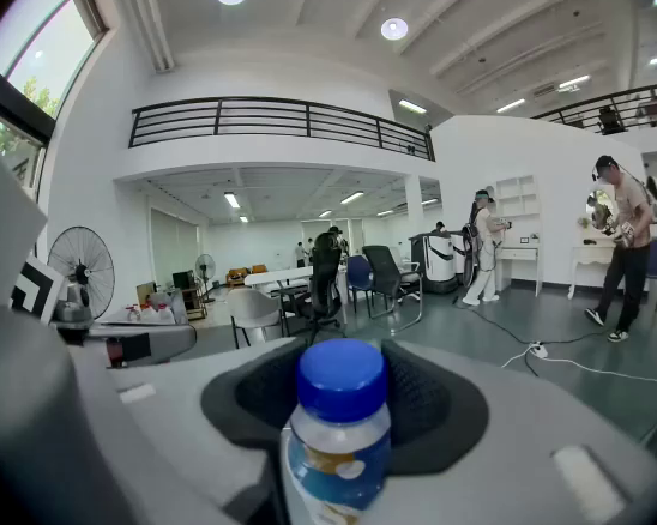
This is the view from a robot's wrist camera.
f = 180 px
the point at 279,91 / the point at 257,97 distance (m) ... 0.56
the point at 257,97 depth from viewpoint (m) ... 2.30
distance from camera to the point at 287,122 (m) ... 2.61
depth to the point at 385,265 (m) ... 1.94
